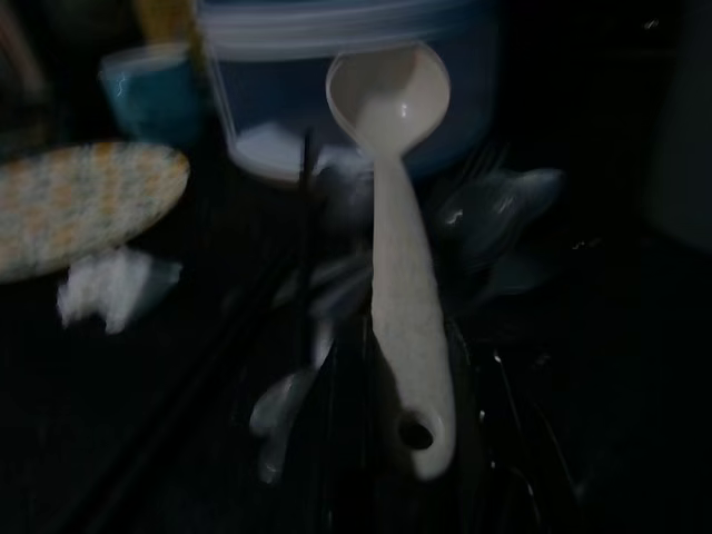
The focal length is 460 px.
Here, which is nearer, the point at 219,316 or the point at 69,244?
the point at 219,316

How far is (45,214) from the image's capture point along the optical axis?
36.6 centimetres

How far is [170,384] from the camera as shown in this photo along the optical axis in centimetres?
20.7

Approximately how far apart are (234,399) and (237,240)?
138 millimetres

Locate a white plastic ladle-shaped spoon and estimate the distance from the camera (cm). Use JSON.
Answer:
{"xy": [399, 234], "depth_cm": 12.4}

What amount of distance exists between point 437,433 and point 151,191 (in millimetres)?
372

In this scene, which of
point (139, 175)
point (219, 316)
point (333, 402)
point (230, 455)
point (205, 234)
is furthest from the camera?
point (139, 175)

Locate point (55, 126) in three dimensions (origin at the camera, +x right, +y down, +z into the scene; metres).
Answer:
(-0.335, -0.151, 0.494)

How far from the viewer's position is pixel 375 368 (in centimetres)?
8.7

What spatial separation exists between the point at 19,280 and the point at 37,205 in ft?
0.37

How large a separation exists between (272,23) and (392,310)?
0.24 meters

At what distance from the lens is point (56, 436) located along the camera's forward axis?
0.19 metres

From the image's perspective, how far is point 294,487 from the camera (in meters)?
0.06

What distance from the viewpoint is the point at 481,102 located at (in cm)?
32.6

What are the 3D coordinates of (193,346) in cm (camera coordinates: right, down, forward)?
(-8.3, 4.1, 22.6)

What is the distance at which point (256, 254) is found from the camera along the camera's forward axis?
28.8 cm

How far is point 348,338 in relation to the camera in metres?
0.09

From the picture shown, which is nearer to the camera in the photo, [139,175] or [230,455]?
[230,455]
